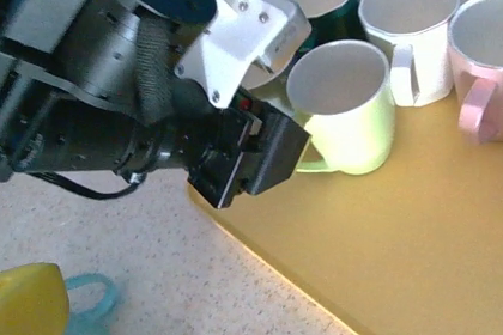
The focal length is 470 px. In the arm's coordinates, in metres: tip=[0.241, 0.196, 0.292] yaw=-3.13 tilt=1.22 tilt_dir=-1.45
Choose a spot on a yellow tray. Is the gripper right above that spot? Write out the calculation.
Yellow tray: pixel (459, 238)
Where the gripper would land: below the image
Gap right in the image ≈ 0.059 m
Gap up in the image ≈ 0.135 m
Image right, in the arm's axes = (cos(yaw), sin(yaw)) = (cos(-3.13), sin(-3.13)) = (-1.000, -0.012)
Image up, in the arm's axes = (-sin(yaw), cos(yaw)) = (0.012, -1.000)
Move = gap right × image right + gap up × image up = 0.059 × (-1.000, -0.012) + 0.135 × (0.012, -1.000) = (-0.057, -0.136) m
Target = tip + move = (0.241, 0.196) + (-0.057, -0.136) = (0.184, 0.060) m
Distance to move = √((-0.057)² + (-0.136)²) = 0.147 m
Lined up (within 0.02 m)? 0.147 ≥ 0.02, so no
